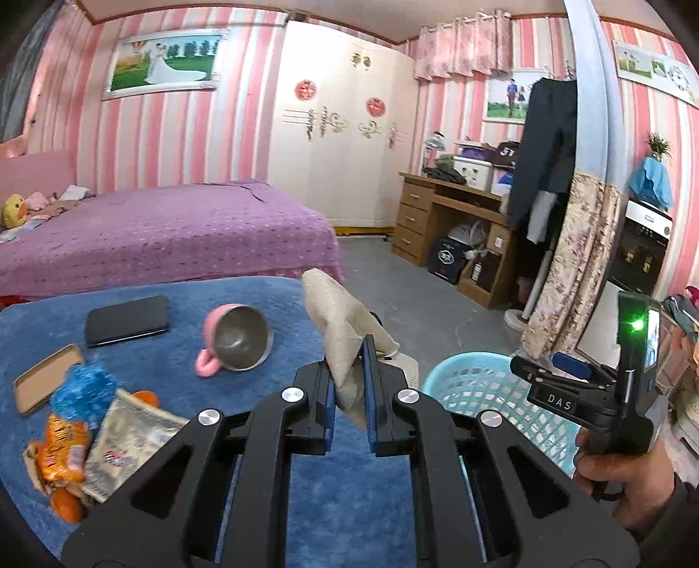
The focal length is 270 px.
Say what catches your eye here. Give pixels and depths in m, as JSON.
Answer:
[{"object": "crumpled beige paper bag", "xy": [336, 323], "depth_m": 0.110}, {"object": "black phone", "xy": [126, 320], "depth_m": 0.296}, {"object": "purple bed", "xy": [167, 231], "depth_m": 0.821}, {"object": "blue blanket", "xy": [284, 306], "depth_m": 0.421}, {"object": "tipped pink mug", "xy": [236, 338], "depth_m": 0.325}, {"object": "basket", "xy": [472, 389], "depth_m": 0.382}]

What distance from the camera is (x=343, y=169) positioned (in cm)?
244.7

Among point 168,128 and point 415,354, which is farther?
point 168,128

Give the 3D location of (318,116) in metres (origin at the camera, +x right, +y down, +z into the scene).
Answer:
(-0.284, -1.454, 2.110)

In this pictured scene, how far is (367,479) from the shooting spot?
0.187 metres

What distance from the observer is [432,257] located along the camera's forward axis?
2.067 meters

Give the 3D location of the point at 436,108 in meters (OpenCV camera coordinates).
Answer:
(0.908, -1.788, 2.331)

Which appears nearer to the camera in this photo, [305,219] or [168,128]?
[305,219]

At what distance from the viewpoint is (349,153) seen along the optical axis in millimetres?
2402

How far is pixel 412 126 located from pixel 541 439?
3.029 metres

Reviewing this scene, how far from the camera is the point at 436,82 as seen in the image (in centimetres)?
223.5

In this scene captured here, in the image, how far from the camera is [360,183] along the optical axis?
2.593 m

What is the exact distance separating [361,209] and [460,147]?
1.184 metres

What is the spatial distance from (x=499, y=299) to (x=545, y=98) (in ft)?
4.363

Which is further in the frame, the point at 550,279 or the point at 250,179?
the point at 250,179

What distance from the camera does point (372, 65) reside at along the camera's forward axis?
2089 millimetres

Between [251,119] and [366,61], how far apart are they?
1.323 metres

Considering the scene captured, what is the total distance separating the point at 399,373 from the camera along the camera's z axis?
94 mm
